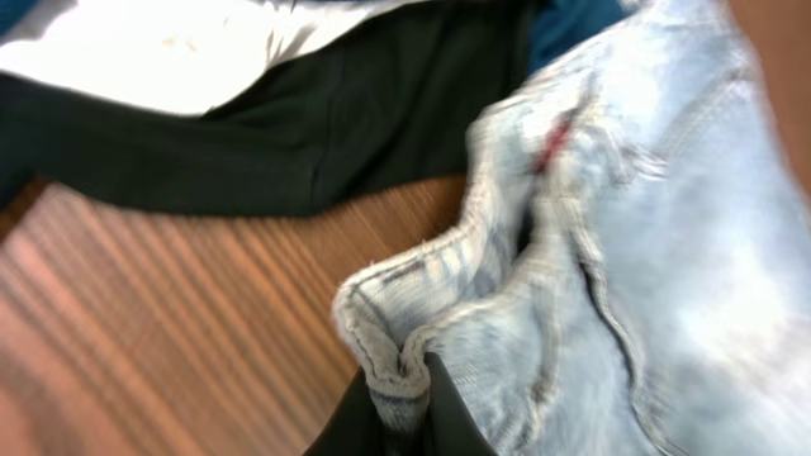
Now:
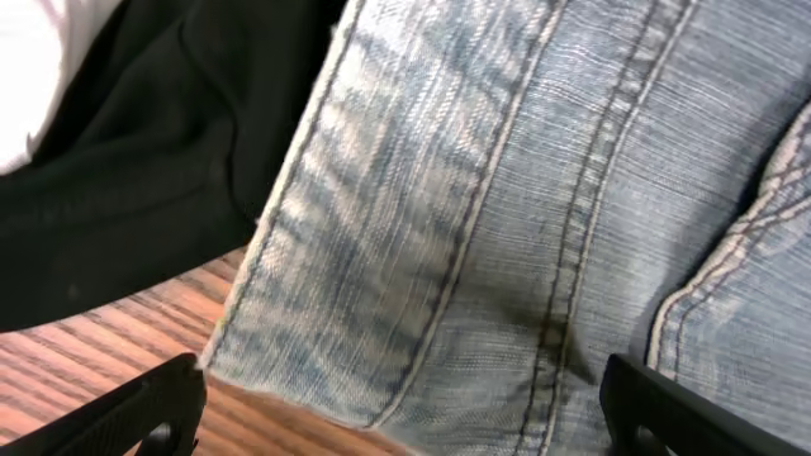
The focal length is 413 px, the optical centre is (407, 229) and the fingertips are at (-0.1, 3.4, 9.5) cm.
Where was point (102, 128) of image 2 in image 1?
[250, 119]
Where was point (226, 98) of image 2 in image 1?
[330, 137]
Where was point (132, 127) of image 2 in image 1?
[268, 126]
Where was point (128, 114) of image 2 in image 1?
[270, 119]
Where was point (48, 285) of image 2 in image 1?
[159, 189]
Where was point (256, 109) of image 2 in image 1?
[344, 150]
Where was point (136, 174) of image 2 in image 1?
[253, 152]
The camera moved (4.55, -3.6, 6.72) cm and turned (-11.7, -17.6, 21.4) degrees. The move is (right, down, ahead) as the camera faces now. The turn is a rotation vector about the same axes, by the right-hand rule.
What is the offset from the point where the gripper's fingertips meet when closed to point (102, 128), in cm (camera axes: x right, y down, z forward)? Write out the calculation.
In image 1: (250, 119)
Lens distortion: small
With the camera's turn undone = (250, 119) rotated by (11.7, 17.6, -21.4) degrees = (333, 80)
Shift in x = 333 - 102 = 231 px
Pixels from centre = 333 - 407 = -74 px
Depth = (focal length * move right - pixels from centre * move ahead) / shift = (413 * 4.55 - (-74) * 6.72) / 231 = (1879.15 - (-497.28)) / 231 = 2376.43 / 231 = 10.3 cm
Right of the camera = (x - centre x) * depth / focal length = (102 - 407) * 10.3 / 413 = -7.6 cm
Down from the camera = (y - centre y) * depth / focal length = (128 - 229) * 10.3 / 413 = -2.5 cm
Offset = (right, down, depth) - fingertips = (-7.6, -2.5, 10.3) - (-0.1, 3.4, 9.5) = (-7.5, -5.9, 0.8) cm
Between the fingers? no
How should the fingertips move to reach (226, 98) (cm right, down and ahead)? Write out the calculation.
In image 1: (330, 137)
Lens distortion: small
With the camera's turn undone = (330, 137) rotated by (11.7, 17.6, -21.4) degrees = (409, 61)
Shift in x = 409 - 226 = 183 px
Pixels from centre = 409 - 407 = 2 px
Depth = (focal length * move right - pixels from centre * move ahead) / shift = (413 * 4.55 - 2 * 6.72) / 183 = (1879.15 - 13.44) / 183 = 1865.71 / 183 = 10.2 cm
Right of the camera = (x - centre x) * depth / focal length = (226 - 407) * 10.2 / 413 = -4.5 cm
Down from the camera = (y - centre y) * depth / focal length = (98 - 229) * 10.2 / 413 = -3.2 cm
Offset = (right, down, depth) - fingertips = (-4.5, -3.2, 10.2) - (-0.1, 3.4, 9.5) = (-4.4, -6.6, 0.7) cm
Between the fingers? no
